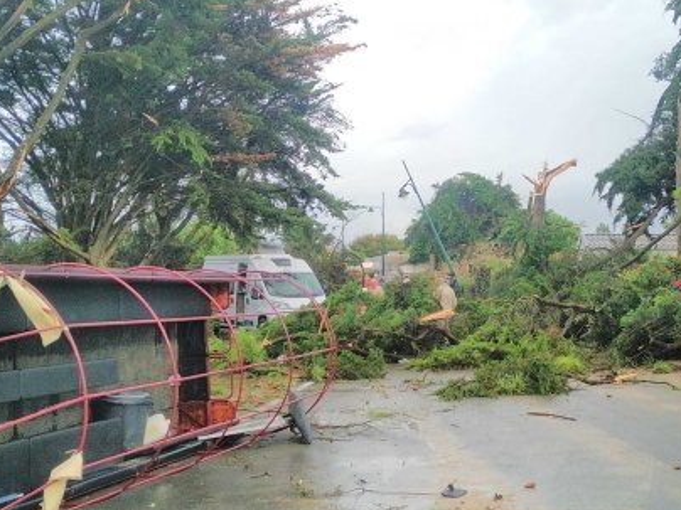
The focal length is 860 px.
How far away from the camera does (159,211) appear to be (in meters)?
26.9

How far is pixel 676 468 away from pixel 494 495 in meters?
1.86

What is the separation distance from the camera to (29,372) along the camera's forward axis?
255 inches

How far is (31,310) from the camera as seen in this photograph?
5.89 meters

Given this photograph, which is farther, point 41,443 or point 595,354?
point 595,354

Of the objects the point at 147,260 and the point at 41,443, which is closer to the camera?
the point at 41,443

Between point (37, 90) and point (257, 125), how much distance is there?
5.75 meters

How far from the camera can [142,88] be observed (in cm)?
2264

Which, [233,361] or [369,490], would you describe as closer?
[369,490]

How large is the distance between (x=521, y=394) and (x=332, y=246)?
24.4 m

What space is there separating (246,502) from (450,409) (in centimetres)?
506

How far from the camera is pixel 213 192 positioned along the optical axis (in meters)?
24.0

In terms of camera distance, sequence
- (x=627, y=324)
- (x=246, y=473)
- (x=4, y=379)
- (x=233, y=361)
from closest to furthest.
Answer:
(x=4, y=379) < (x=246, y=473) < (x=233, y=361) < (x=627, y=324)

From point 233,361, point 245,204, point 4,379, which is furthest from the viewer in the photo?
point 245,204

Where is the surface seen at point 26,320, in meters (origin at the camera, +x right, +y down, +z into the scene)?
(-2.29, 0.48, 6.44)

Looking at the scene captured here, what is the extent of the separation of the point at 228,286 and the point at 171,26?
13.5 meters

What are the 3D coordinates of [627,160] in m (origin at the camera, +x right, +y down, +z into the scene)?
(13.05, -4.29, 37.98)

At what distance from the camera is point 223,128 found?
940 inches

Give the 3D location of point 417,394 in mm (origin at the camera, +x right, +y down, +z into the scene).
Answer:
(1176, 2128, 13014)

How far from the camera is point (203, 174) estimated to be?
23.8 m

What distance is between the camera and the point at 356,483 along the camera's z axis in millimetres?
7266

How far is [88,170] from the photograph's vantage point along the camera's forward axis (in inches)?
923

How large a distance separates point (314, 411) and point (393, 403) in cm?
129
